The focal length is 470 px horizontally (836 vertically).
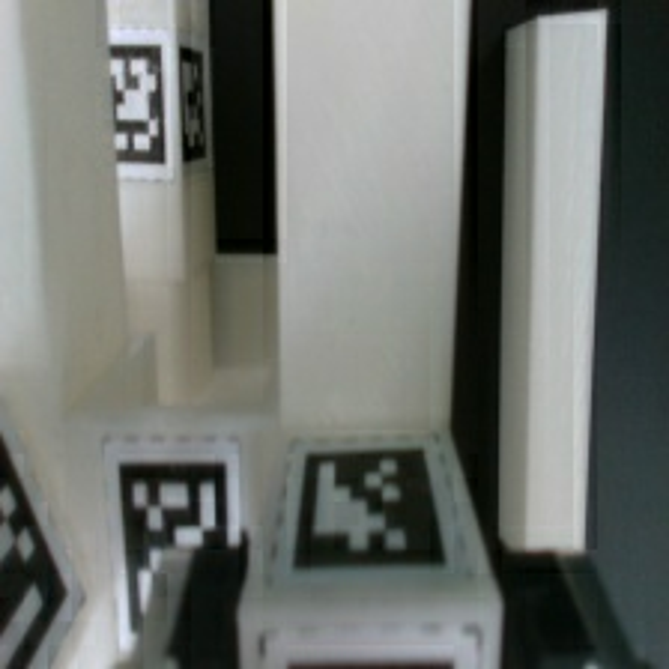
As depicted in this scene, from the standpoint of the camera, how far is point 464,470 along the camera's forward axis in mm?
190

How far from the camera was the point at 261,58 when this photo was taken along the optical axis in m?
0.170

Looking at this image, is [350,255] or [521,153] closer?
[350,255]

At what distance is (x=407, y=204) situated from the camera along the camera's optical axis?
73 mm

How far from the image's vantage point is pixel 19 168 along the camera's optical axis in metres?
0.074

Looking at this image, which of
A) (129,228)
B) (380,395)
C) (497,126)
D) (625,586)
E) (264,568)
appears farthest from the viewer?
(625,586)

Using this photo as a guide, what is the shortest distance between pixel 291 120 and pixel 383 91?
1.4 centimetres

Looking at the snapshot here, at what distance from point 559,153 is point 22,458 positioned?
141mm

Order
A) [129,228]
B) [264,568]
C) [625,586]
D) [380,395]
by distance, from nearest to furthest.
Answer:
[264,568] < [380,395] < [129,228] < [625,586]

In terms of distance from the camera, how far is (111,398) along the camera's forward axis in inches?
3.44

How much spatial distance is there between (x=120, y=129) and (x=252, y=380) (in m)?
0.064

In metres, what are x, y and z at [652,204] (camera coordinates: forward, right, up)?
(0.176, 0.116, 0.026)

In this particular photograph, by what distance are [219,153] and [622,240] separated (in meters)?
0.152

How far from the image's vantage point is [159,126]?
0.133 meters

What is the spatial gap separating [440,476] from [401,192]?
0.081 ft

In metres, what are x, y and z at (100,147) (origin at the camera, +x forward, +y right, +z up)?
(0.090, -0.046, 0.019)

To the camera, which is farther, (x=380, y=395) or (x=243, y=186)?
(x=243, y=186)

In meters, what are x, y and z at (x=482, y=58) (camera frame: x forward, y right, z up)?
(0.169, 0.051, 0.054)

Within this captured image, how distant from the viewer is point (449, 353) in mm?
77

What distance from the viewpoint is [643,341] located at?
183 millimetres

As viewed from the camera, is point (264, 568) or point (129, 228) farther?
point (129, 228)

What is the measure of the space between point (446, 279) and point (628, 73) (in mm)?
137

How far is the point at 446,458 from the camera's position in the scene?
7.1 centimetres
